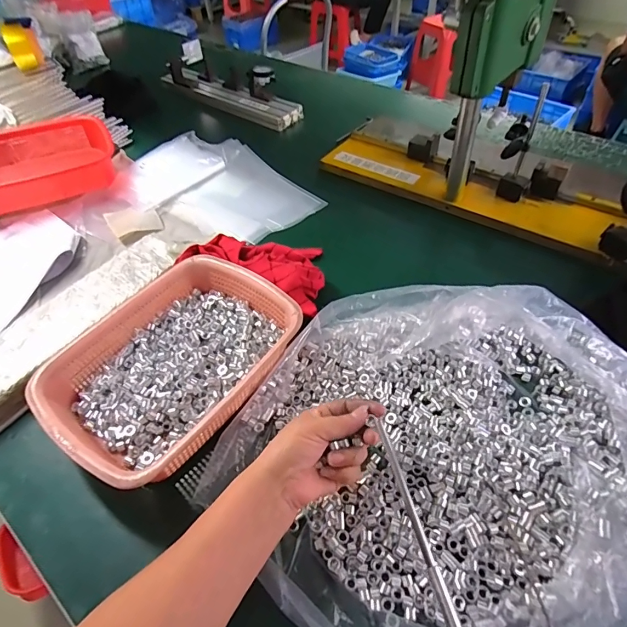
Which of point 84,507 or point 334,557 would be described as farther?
point 84,507

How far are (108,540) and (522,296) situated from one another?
530 millimetres

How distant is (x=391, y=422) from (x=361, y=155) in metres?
0.61

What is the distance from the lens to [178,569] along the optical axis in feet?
1.14

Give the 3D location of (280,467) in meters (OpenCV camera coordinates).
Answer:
(-0.030, 0.141, 0.380)

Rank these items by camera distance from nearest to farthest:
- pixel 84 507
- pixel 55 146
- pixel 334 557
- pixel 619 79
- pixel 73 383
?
pixel 334 557 < pixel 84 507 < pixel 73 383 < pixel 55 146 < pixel 619 79

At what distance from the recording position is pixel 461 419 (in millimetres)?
483

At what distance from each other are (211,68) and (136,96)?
8.63 inches

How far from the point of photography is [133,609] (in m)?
0.33

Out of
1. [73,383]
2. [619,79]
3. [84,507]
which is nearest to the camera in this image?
[84,507]

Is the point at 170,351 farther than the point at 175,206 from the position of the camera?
No

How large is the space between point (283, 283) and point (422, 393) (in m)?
0.25

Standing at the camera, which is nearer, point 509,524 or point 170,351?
point 509,524

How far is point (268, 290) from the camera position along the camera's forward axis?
1.825 feet

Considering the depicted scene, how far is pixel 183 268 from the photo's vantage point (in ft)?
1.95

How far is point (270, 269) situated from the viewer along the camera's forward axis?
62.4 centimetres

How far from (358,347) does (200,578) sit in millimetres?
310

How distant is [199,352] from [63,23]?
136.5 cm

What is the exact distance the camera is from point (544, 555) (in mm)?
387

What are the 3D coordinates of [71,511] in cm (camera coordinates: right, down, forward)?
(-25.9, 21.2, 44.3)

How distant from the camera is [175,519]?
0.44m

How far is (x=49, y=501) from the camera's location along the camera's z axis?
0.46 metres

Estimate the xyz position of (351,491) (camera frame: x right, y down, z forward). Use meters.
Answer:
(0.040, 0.189, 0.439)
